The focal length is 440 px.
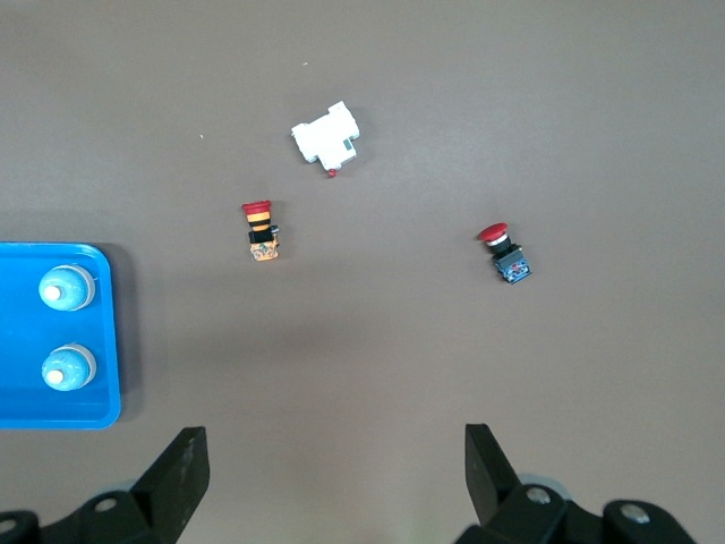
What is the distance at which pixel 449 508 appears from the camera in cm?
66.7

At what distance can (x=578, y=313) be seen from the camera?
617 millimetres

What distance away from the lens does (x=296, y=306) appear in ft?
2.024

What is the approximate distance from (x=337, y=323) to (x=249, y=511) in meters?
0.330

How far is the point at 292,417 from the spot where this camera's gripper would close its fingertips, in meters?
0.513

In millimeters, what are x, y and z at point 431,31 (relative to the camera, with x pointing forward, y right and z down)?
(558, 84, -311)

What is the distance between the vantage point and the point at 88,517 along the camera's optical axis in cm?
10.0

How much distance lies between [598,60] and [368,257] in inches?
15.51

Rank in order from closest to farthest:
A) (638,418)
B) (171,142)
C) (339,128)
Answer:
1. (339,128)
2. (171,142)
3. (638,418)

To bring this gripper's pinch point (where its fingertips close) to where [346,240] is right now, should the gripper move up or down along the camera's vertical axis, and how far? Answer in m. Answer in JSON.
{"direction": "up", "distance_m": 0.105}

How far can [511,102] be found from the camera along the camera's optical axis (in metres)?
0.572

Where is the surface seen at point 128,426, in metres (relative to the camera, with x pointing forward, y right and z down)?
(0.649, -0.353, 0.228)

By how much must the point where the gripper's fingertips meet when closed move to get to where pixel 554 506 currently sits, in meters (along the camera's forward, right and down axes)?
(-0.064, 0.054, -0.006)

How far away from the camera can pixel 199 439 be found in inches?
5.75

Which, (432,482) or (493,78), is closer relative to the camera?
(493,78)

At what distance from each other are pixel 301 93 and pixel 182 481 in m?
0.534

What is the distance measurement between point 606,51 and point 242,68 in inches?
18.56

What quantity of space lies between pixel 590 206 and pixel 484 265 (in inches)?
6.44

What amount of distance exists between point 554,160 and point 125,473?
772 millimetres

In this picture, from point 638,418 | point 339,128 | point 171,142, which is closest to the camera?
point 339,128

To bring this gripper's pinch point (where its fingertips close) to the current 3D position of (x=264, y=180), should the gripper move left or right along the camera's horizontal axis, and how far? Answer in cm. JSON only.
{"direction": "left", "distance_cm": 12.5}

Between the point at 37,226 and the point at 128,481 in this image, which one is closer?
the point at 37,226

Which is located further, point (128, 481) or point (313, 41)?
point (128, 481)

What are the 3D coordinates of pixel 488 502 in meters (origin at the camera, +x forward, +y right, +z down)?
(0.121, 0.034, 0.063)

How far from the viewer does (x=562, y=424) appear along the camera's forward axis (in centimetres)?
64.4

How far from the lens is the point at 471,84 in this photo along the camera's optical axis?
22.39 inches

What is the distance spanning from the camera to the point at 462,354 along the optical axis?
2.058 ft
